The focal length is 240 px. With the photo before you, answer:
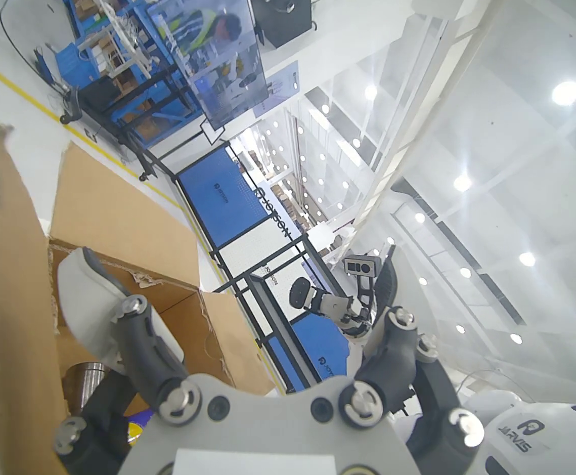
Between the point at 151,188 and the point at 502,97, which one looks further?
the point at 502,97

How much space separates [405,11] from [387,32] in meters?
0.424

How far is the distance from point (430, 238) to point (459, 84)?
11.809 feet

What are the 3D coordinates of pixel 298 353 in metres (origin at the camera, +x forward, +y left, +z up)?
(1.235, -0.055, -0.594)

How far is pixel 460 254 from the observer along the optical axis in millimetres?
6131

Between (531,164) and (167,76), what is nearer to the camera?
(167,76)

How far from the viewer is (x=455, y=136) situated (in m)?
4.821

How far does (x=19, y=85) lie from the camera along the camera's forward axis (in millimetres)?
1393

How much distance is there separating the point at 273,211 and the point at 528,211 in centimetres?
475.5

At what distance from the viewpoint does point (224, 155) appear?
4.040 m

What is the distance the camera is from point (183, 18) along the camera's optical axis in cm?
181.7

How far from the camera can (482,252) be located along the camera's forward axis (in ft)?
18.696

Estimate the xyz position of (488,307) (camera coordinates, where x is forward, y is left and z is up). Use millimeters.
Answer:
(6169, -5090, -1775)

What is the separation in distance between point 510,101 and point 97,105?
572.1 cm

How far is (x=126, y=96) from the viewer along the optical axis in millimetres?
2171

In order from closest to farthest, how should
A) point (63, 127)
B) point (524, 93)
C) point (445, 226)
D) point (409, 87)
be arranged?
1. point (63, 127)
2. point (524, 93)
3. point (409, 87)
4. point (445, 226)

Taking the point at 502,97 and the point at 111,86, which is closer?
the point at 111,86

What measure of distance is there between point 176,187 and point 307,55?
114.89 inches

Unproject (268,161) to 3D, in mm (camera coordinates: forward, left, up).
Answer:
(6849, 547, 2157)

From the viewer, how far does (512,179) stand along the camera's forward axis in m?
4.439

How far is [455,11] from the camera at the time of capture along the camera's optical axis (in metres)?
3.136

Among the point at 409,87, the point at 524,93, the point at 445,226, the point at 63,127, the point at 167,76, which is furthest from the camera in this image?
the point at 445,226

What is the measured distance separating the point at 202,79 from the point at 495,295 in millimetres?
7534
